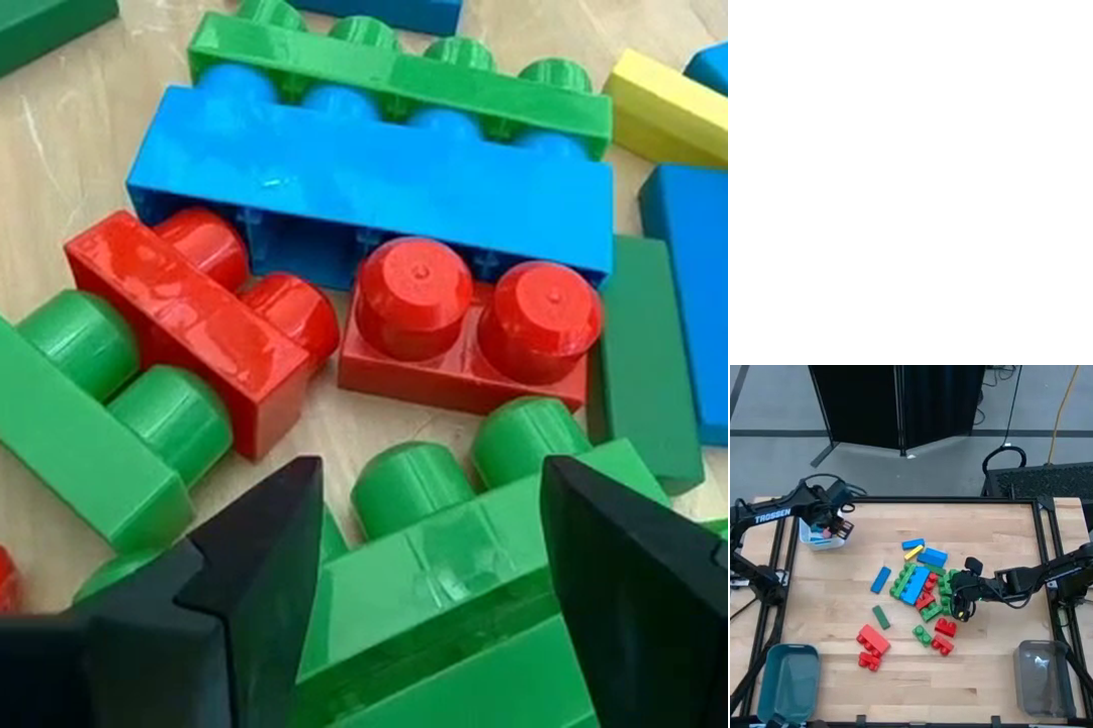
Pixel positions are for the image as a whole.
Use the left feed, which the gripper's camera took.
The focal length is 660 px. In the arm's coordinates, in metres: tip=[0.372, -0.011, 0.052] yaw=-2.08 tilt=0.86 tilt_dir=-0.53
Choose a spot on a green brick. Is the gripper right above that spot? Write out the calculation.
Green brick: at (498, 557)
Going straight down, the gripper lands at: (419, 529)
Error right in the picture ≈ 0.017 m
Error up in the picture ≈ -0.006 m
Picture right, in the arm's axes = (cos(yaw), sin(yaw)) = (cos(-2.08), sin(-2.08)) = (-0.487, -0.873)
Picture up, in the arm's axes = (-sin(yaw), cos(yaw)) = (0.873, -0.487)
Move = error right × picture right + error up × picture up = 0.017 × (-0.487, -0.873) + (-0.006) × (0.873, -0.487) = (-0.014, -0.012) m
New position = tip + move = (0.372, -0.011) + (-0.014, -0.012) = (0.358, -0.023) m
Length of the move = √((-0.014)² + (-0.012)²) = 0.018 m
Lined up (within 0.02 m)? 0.018 < 0.02, so yes
